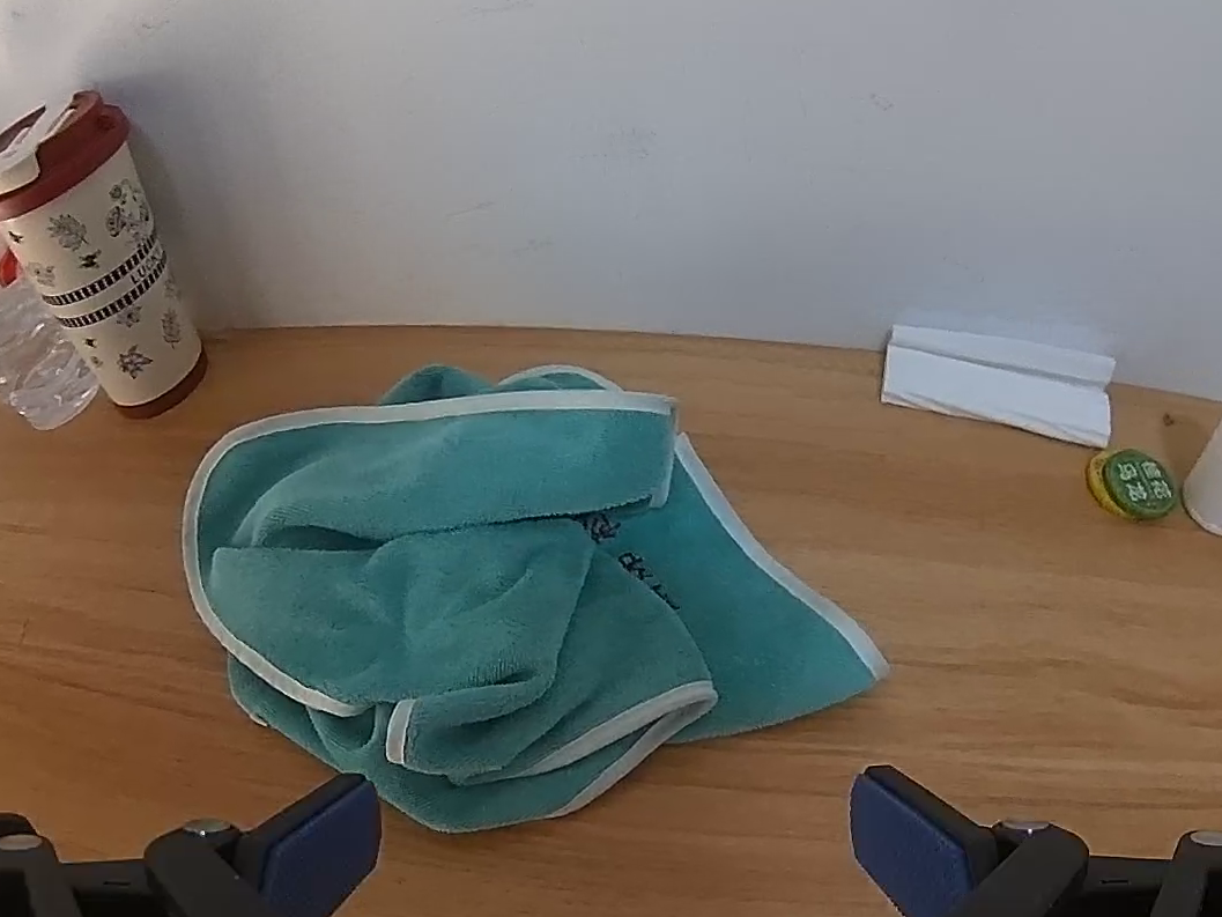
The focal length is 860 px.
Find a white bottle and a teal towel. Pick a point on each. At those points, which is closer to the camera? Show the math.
White bottle: at (27, 360), depth ≈ 42.2 cm
Teal towel: at (469, 590), depth ≈ 30.7 cm
Comparison: 30.7 < 42.2
Closer to the camera: teal towel
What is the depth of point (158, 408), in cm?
45.5
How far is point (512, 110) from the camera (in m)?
0.358
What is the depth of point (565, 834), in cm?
30.7
